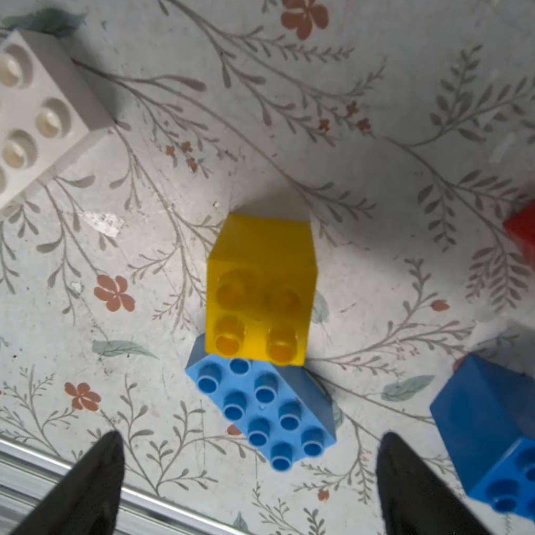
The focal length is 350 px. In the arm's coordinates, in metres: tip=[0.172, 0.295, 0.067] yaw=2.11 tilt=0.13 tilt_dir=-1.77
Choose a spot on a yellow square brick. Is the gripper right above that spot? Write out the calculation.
Yellow square brick: pixel (259, 291)
Going straight down, the gripper lands at: (270, 321)
Offset right in the picture ~ -0.001 m
Offset up in the picture ~ 0.035 m
Picture right, in the arm's axes = (cos(yaw), sin(yaw)) = (cos(2.11), sin(2.11)) = (-0.513, 0.858)
Picture up, in the arm's axes = (-sin(yaw), cos(yaw)) = (-0.858, -0.513)
Move = offset right * picture right + offset up * picture up = -0.001 * (-0.513, 0.858) + 0.035 * (-0.858, -0.513) = (-0.030, -0.019) m
Target = tip + move = (0.172, 0.295) + (-0.030, -0.019) = (0.142, 0.276) m
Length of the move = sqrt((-0.030)**2 + (-0.019)**2) = 0.036 m
Lined up (within 0.02 m)? 0.036 >= 0.02, so no
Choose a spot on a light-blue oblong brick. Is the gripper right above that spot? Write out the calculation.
Light-blue oblong brick: pixel (264, 410)
Going straight down, the gripper lands at: (270, 321)
Offset right in the picture ~ 0.000 m
Offset up in the picture ~ -0.028 m
Picture right, in the arm's axes = (cos(yaw), sin(yaw)) = (cos(2.11), sin(2.11)) = (-0.513, 0.858)
Picture up, in the arm's axes = (-sin(yaw), cos(yaw)) = (-0.858, -0.513)
Move = offset right * picture right + offset up * picture up = 0.000 * (-0.513, 0.858) + (-0.028) * (-0.858, -0.513) = (0.024, 0.014) m
Target = tip + move = (0.172, 0.295) + (0.024, 0.014) = (0.196, 0.309) m
Length of the move = sqrt(0.024**2 + 0.014**2) = 0.028 m
Lined up (within 0.02 m)? 0.028 >= 0.02, so no
